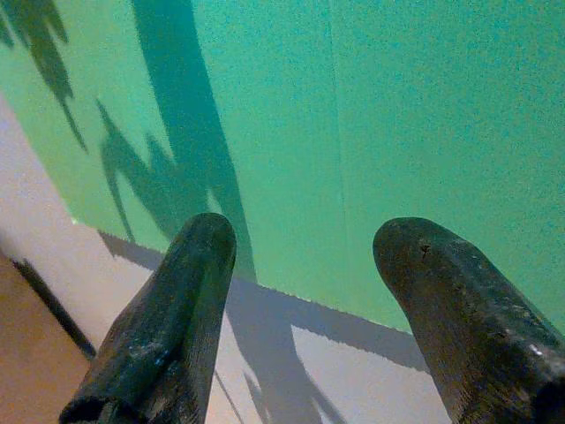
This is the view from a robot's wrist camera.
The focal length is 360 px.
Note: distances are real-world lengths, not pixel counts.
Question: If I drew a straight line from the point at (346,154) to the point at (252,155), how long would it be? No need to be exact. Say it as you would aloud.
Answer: Five centimetres

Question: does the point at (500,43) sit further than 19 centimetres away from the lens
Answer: No

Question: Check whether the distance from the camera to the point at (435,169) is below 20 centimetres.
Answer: Yes

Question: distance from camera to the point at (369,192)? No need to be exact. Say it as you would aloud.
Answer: Fifteen centimetres

